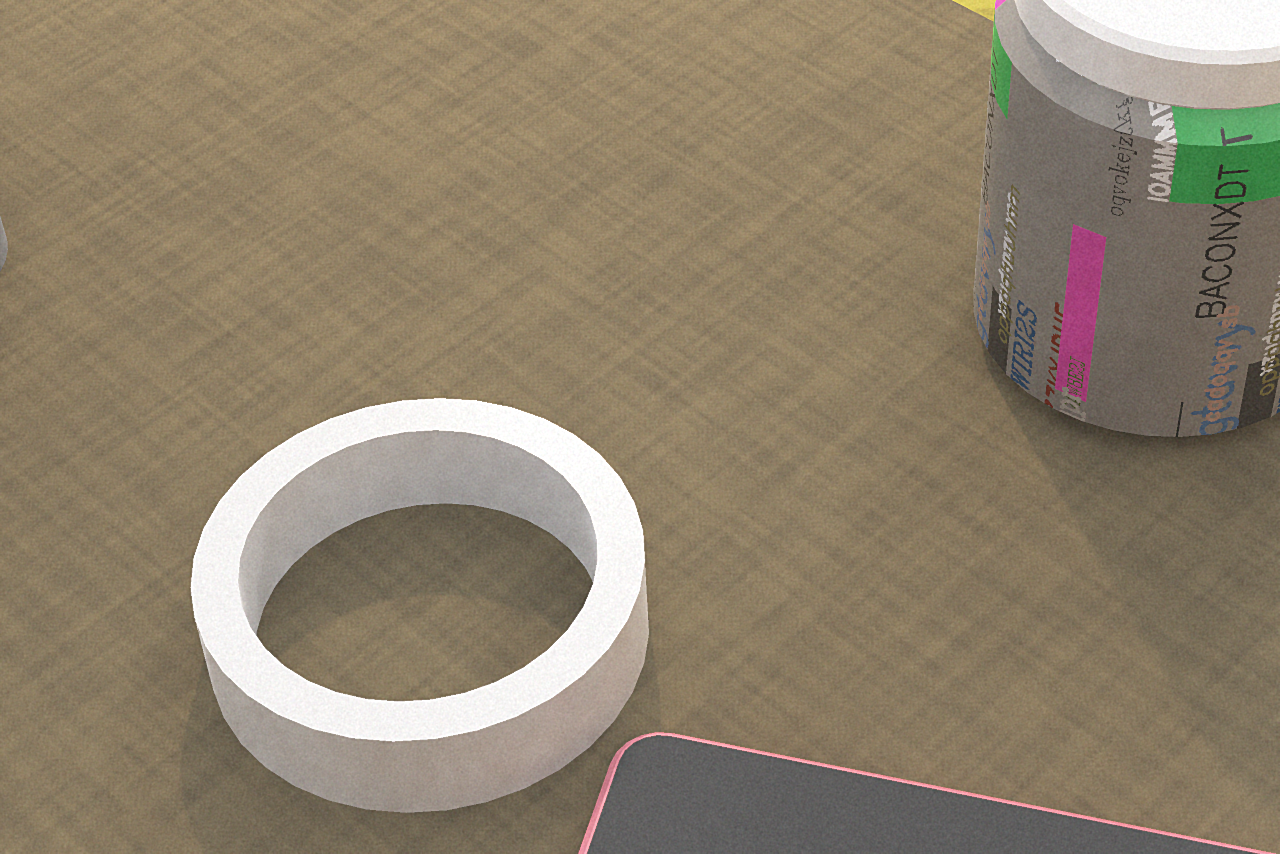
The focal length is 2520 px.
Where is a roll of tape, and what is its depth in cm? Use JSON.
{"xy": [449, 731], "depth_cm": 49.9}
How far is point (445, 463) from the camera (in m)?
0.565
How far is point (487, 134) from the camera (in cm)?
66.8
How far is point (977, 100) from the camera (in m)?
0.670
